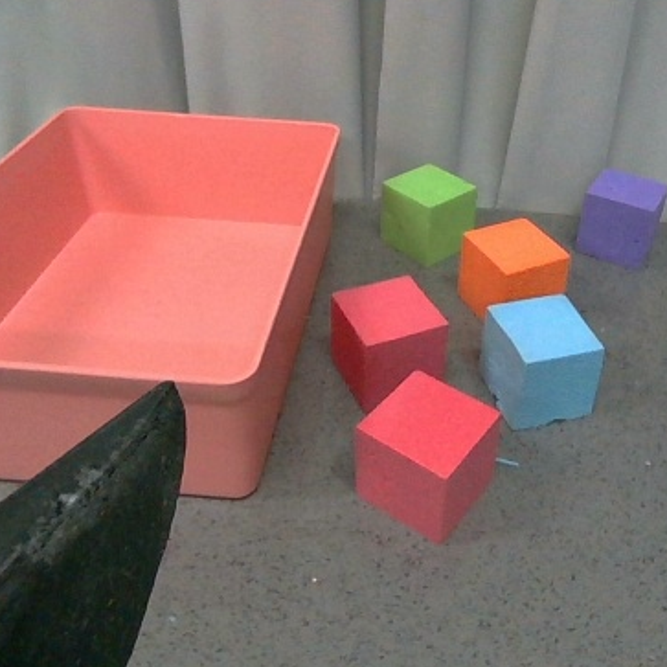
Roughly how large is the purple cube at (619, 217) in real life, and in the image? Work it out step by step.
True span ≈ 8.2 cm
Edges: (606, 260), (633, 174)
Span in pixels = √((633 − 606)² + (260 − 174)²) = 90 px
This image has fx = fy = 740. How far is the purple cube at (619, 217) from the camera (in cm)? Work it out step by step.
Distance from the camera = focal length × true span ÷ span in pixels = 740 × 8.2 ÷ 90 = 67.4 cm
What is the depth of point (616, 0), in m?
0.604
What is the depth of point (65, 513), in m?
0.072
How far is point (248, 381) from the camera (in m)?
0.362
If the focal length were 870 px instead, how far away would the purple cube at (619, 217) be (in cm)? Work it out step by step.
Distance from the camera = focal length × true span ÷ span in pixels = 870 × 8.2 ÷ 90 = 79.3 cm
